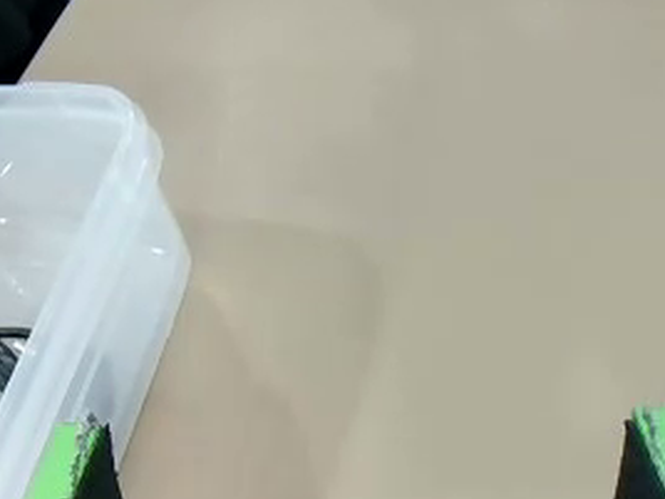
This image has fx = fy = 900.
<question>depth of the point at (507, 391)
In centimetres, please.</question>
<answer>About 41.1 centimetres.</answer>
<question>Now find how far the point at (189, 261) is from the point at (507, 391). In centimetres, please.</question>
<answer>~19.2 centimetres</answer>
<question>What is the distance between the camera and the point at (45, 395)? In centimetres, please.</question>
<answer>About 35.0 centimetres from the camera.</answer>
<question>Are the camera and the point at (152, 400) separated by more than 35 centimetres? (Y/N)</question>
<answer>Y.</answer>
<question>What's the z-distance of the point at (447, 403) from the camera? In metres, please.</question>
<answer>Approximately 0.415 metres.</answer>
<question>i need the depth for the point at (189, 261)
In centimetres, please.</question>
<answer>Maybe 49.8 centimetres.</answer>
